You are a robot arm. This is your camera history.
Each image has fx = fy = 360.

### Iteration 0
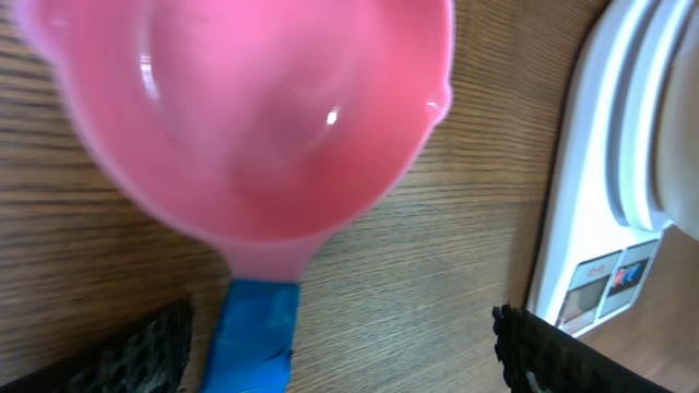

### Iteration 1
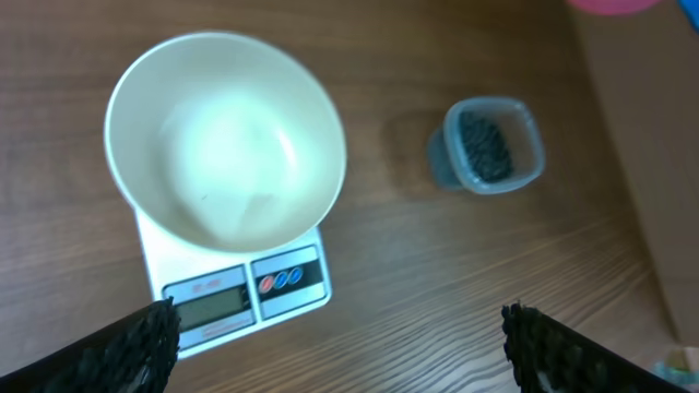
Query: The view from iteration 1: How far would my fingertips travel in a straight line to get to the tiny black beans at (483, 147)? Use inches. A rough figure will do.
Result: 16 inches

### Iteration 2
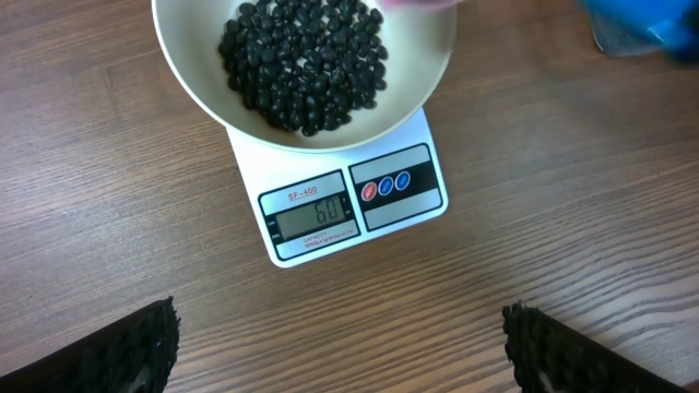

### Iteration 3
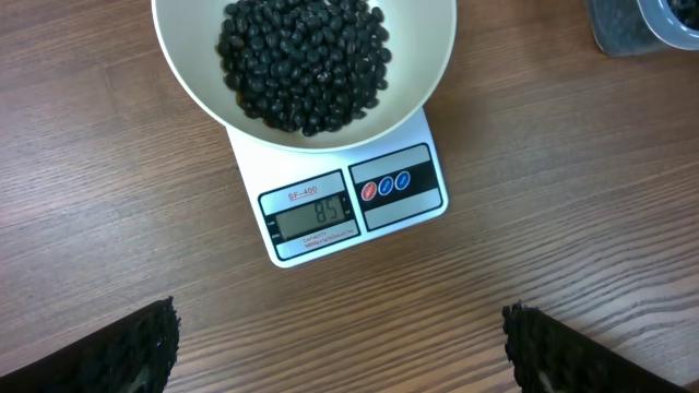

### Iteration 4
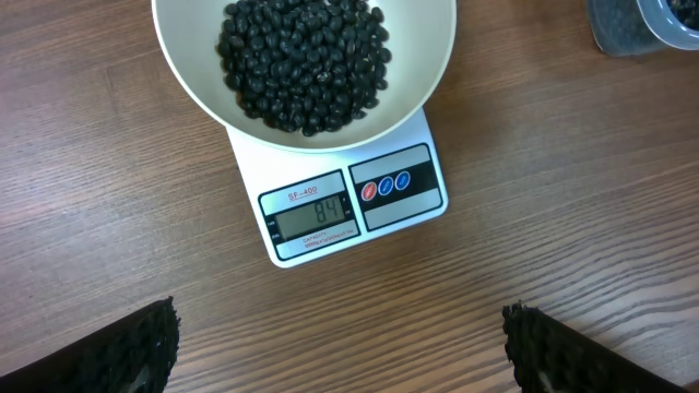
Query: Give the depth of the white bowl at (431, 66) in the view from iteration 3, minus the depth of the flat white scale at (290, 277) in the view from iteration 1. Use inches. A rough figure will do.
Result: -5 inches
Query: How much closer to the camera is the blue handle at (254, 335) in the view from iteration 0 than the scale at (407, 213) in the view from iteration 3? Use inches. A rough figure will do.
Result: 8 inches
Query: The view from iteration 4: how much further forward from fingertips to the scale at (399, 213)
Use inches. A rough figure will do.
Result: 7 inches
